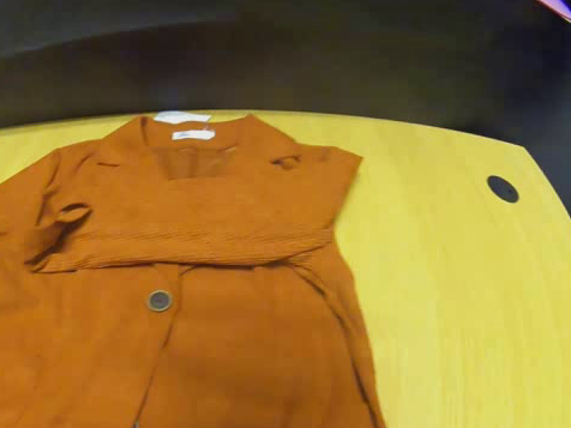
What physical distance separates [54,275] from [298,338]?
0.254m

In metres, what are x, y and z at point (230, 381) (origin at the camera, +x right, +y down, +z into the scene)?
(-0.035, 0.147, 0.276)

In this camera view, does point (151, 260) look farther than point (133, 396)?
Yes

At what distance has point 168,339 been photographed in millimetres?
297

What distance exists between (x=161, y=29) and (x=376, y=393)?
513mm

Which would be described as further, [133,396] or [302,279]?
[302,279]

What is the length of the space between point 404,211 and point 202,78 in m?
0.340

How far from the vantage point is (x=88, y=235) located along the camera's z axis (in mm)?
361

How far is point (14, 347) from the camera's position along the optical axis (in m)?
0.267

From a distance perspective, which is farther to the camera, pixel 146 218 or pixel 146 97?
pixel 146 97

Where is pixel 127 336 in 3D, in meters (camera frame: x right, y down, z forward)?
(-0.128, 0.117, 0.287)

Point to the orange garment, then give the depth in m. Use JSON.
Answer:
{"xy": [161, 366], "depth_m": 0.275}

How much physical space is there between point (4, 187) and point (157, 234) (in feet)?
0.880

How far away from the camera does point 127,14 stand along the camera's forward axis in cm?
41.4

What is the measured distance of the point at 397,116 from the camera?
60.2cm

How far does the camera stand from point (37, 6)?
1.204 ft

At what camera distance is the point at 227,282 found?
1.147 feet

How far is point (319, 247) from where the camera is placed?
376 mm

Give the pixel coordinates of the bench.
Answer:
(485, 319)
